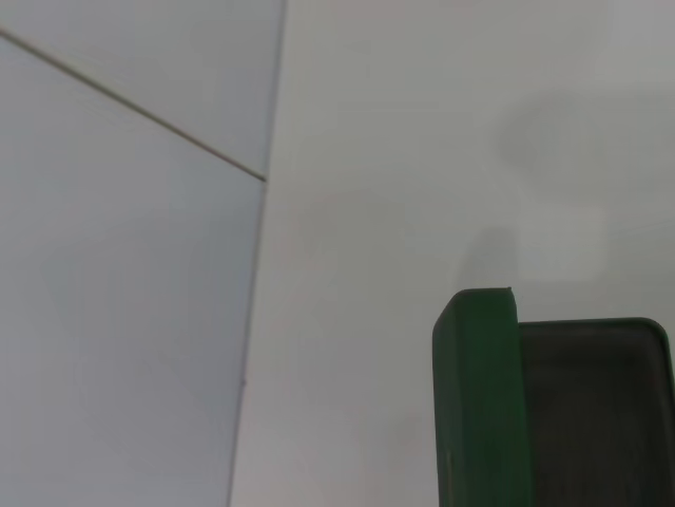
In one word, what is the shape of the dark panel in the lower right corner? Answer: Rectangular
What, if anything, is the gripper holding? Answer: The gripper does not appear to be holding anything.
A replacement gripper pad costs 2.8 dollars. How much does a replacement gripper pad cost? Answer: 2.8 dollars
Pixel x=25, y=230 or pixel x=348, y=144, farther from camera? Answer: pixel x=348, y=144
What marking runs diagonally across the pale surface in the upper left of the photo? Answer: a thin tan line
